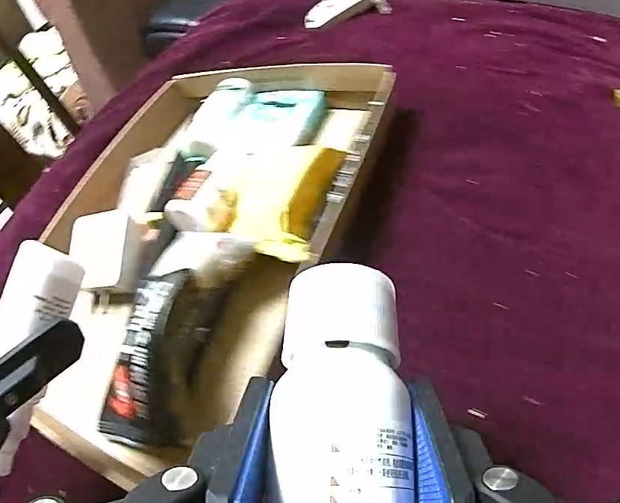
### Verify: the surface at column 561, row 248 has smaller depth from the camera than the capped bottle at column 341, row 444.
no

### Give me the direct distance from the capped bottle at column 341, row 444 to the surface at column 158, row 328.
Looks like 13.7 centimetres.

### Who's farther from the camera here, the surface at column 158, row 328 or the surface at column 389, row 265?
Probably the surface at column 389, row 265.

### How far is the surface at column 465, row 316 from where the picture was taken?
The depth is 21.8 centimetres.

